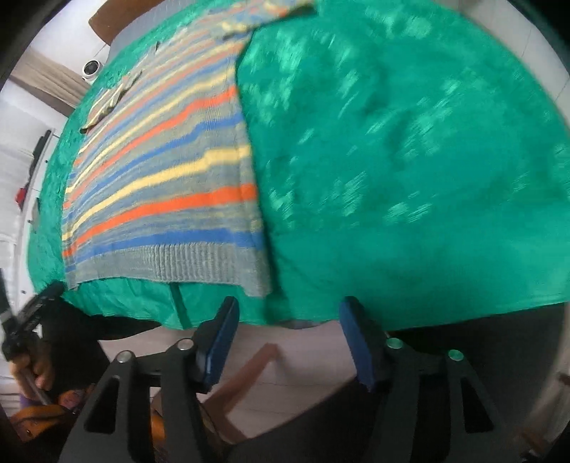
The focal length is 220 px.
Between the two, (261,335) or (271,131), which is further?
(261,335)

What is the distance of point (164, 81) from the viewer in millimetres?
179

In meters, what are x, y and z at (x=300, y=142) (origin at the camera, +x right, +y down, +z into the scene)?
(0.008, -0.059, 0.120)

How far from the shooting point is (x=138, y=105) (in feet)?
0.604

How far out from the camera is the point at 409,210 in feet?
0.327

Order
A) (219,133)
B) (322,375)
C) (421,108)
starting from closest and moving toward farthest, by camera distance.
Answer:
(421,108)
(219,133)
(322,375)

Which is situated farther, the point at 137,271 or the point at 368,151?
the point at 137,271

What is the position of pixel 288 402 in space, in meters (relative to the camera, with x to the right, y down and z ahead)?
(0.002, 0.508, 0.568)

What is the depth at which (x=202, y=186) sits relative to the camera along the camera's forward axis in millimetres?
133

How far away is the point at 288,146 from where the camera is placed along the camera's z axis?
4.83 inches

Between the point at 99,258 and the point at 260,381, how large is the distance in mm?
626

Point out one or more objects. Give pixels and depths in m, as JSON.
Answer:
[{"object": "pale floor", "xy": [285, 356], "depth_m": 0.603}, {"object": "green cloth", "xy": [410, 178], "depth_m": 0.098}, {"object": "sweater", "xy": [164, 185], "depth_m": 0.140}]

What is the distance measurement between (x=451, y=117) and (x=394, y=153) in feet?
0.178

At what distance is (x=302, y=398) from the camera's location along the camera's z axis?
1.842ft

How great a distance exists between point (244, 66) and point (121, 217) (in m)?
0.169

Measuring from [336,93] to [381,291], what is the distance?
0.125m

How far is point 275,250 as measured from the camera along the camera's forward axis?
12.7 centimetres

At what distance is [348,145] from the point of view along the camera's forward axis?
0.110 metres
